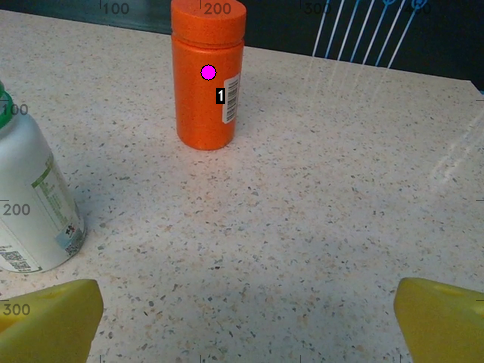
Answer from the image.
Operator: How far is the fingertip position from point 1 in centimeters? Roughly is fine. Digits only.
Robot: 16
